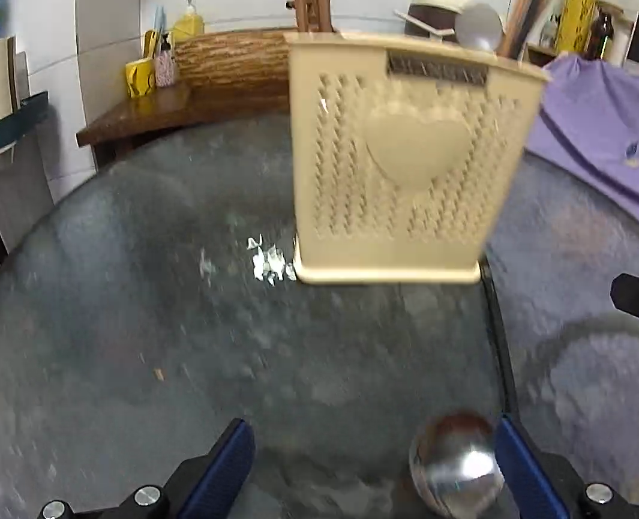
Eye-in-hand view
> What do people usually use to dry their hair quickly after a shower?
A hair dryer
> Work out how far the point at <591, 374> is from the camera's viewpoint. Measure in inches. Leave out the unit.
7
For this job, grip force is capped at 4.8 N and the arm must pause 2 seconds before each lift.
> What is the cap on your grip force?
4.8 N
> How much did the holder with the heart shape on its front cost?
I can't tell its price from a photo.
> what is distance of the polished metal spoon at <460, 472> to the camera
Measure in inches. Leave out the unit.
5
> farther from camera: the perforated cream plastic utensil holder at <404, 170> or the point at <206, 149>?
point at <206, 149>
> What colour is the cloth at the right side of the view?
The cloth is purple.
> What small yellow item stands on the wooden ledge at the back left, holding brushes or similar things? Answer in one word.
Mug
